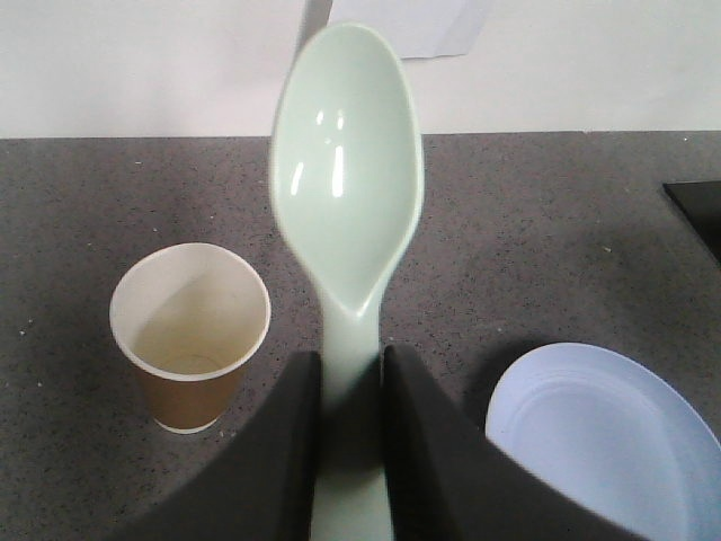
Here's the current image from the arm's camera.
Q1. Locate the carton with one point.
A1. This photo doesn't show any carton.

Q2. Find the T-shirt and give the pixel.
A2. I can't spot any T-shirt.

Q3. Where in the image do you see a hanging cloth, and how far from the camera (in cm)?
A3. I can't see the hanging cloth here.

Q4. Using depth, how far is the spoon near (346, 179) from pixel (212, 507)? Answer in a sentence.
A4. Going straight from the spoon near (346, 179) to pixel (212, 507) covers 8.2cm.

